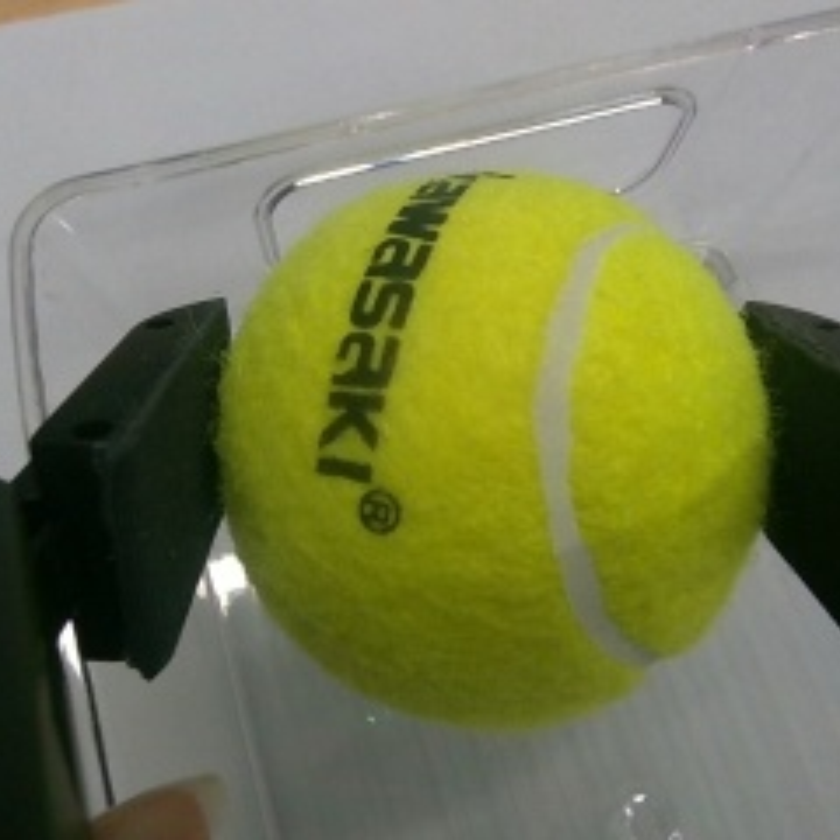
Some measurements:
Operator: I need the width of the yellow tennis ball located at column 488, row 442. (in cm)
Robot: 6.7cm
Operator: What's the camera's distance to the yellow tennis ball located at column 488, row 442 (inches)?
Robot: 3.1in
